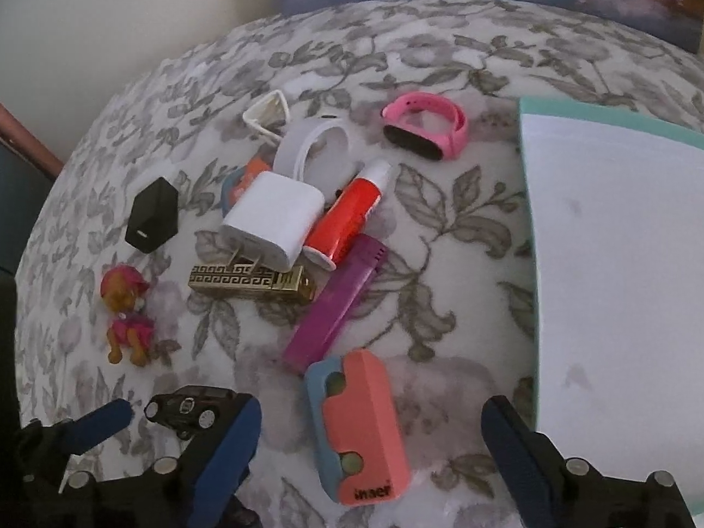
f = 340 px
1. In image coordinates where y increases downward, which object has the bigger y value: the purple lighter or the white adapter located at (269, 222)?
The purple lighter.
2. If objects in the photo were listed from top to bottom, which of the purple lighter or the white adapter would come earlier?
The white adapter.
